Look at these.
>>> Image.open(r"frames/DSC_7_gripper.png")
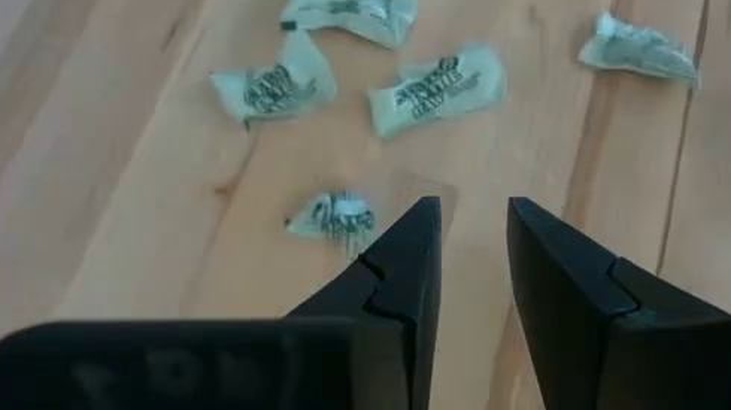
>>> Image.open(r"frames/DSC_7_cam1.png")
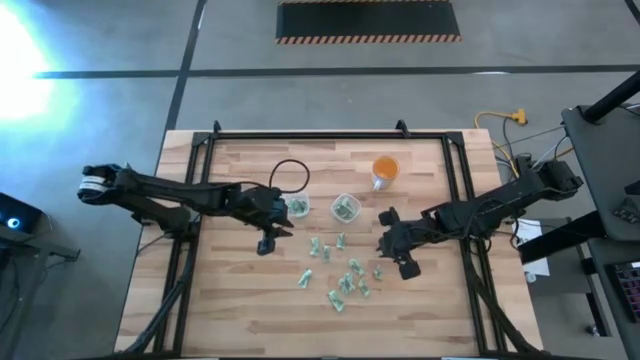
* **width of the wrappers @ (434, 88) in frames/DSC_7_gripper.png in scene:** 25 millimeters
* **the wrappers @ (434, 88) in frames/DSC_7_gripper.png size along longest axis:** 60 millimeters
